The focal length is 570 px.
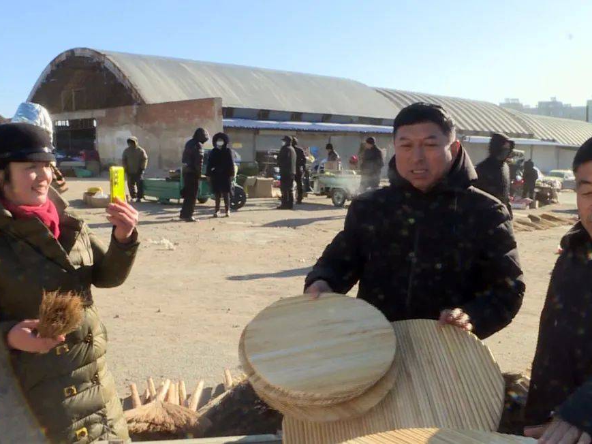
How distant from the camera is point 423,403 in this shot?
1.83m

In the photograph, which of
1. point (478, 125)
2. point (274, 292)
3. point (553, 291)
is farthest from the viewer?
point (478, 125)

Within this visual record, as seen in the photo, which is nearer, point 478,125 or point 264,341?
point 264,341

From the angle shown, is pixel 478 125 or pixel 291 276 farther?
pixel 478 125

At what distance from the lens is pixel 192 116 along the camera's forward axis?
2498 centimetres

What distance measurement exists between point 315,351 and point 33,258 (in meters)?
1.06

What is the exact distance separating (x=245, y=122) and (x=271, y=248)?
20595 millimetres

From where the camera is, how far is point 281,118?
33.5m

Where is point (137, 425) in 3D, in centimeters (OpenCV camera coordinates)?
(-83, 106, 303)

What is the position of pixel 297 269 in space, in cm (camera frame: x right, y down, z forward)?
(2, 68, 822)

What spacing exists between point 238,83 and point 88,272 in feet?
110

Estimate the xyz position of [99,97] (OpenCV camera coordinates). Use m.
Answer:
(-11.19, -7.11, 33.15)

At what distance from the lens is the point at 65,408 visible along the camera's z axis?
6.88 feet

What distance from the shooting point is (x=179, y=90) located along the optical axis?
3115 centimetres

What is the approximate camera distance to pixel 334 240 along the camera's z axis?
247cm

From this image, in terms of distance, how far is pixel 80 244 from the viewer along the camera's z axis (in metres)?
2.28

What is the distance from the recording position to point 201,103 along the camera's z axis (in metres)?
24.4

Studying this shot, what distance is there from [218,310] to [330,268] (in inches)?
155

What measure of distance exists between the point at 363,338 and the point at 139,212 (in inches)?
521

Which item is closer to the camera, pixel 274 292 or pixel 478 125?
pixel 274 292

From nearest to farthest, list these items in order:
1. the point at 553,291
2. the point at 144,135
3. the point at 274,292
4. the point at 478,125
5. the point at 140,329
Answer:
the point at 553,291 → the point at 140,329 → the point at 274,292 → the point at 144,135 → the point at 478,125

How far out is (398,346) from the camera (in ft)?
6.50

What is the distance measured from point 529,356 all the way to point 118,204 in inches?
154
